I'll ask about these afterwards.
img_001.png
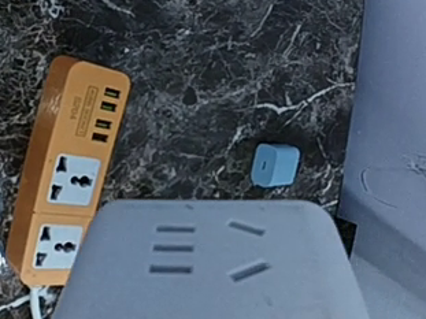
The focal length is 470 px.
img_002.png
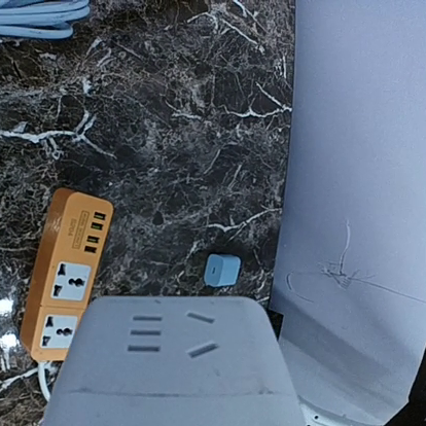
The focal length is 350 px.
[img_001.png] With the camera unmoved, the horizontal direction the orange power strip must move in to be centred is right.
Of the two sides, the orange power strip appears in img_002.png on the left.
